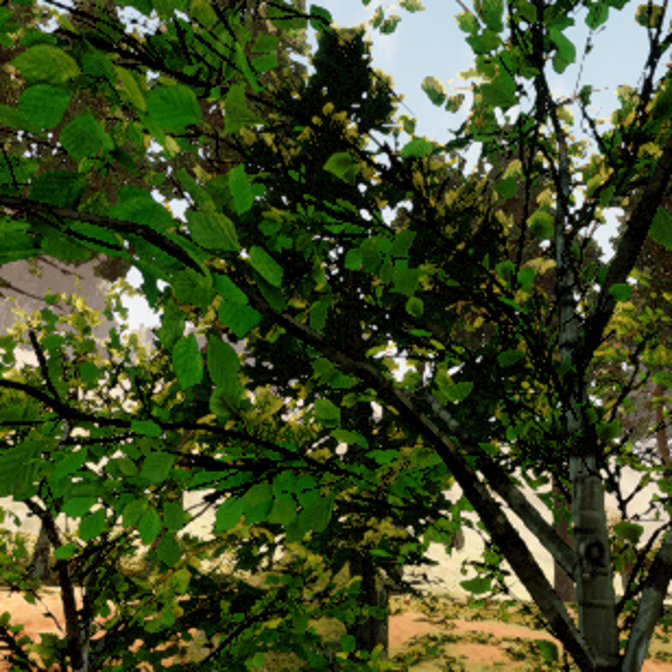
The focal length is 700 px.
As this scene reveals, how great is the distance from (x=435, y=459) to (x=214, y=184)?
1.82 metres

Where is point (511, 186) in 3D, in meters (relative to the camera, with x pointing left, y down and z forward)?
(-0.72, -0.60, 2.71)

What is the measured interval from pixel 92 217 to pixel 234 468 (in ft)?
3.45

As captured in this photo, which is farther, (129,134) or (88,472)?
(129,134)

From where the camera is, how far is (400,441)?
10939mm

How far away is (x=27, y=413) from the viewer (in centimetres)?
392

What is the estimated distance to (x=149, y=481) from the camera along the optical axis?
9.98 feet

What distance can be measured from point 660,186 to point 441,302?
8.56 m

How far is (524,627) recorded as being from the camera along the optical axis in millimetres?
19284

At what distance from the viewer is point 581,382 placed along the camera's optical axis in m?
2.99

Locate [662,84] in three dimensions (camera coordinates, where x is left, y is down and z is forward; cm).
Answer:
(-185, -143, 365)

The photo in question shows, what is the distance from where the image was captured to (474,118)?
4.63m

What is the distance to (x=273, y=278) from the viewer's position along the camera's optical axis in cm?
226

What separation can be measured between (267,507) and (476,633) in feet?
53.0

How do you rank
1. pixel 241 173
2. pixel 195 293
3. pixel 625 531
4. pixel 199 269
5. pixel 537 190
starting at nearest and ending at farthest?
pixel 241 173, pixel 199 269, pixel 195 293, pixel 625 531, pixel 537 190

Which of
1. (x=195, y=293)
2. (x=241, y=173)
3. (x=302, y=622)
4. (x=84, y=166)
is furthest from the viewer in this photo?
(x=84, y=166)

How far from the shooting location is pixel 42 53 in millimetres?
2156

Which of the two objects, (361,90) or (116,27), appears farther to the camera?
(361,90)

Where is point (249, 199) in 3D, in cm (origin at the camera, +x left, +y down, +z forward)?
(23, -40, 209)

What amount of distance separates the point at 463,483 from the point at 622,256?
1308mm

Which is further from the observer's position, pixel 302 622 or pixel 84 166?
pixel 84 166

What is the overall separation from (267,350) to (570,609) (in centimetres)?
1741

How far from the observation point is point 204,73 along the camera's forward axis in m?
5.17
